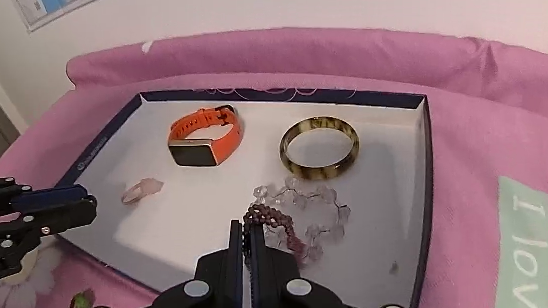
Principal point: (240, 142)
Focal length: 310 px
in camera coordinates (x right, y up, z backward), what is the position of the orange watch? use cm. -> (-4.7, 0.1, -25.0)
